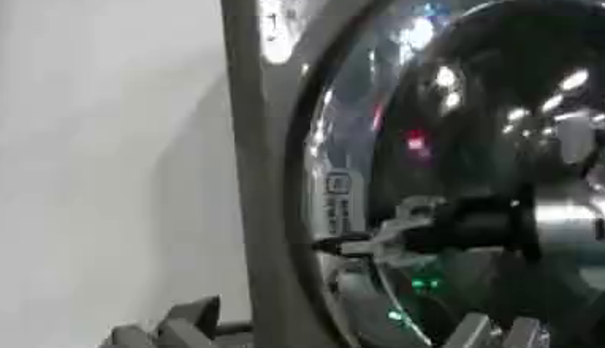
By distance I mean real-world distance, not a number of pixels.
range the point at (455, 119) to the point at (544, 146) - 11 cm
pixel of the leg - no leg in this image
